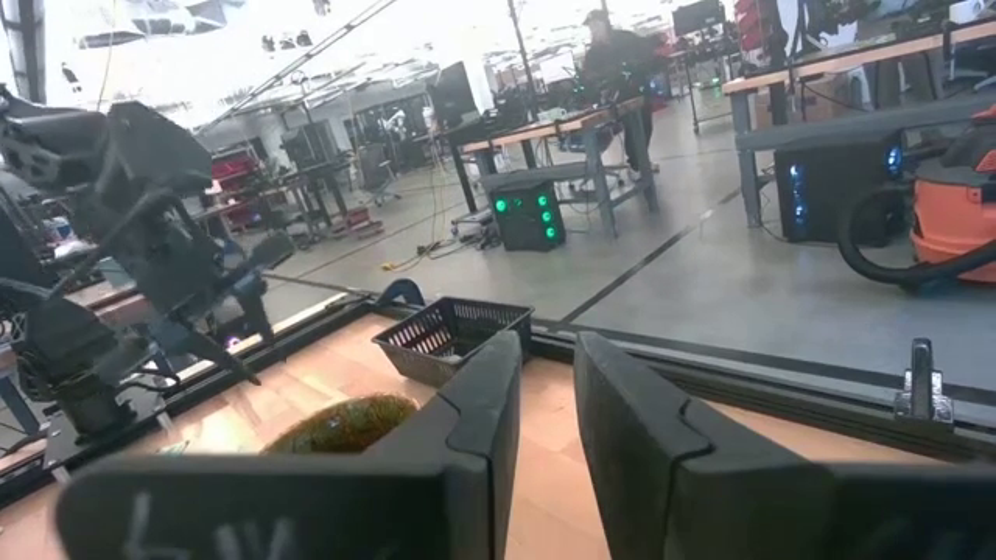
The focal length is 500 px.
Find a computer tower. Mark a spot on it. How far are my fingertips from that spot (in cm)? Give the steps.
Where the fingertips would meet: pixel (543, 360), depth: about 10.9 cm
Computer tower: pixel (523, 201), depth: about 382.4 cm
Forward = object depth - fingertip depth = 382.4 - 10.9 = 371.5 cm
Right of the fingertips: about 20.9 cm
Down from the fingertips: about -58.0 cm
Straight-line distance = sqrt(forward^2 + right^2 + down^2) = sqrt(371.5^2 + 20.9^2 + (-58.0)^2) = 376.6 cm
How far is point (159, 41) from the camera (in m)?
4.17
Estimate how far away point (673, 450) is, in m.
0.06
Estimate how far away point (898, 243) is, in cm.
226.6
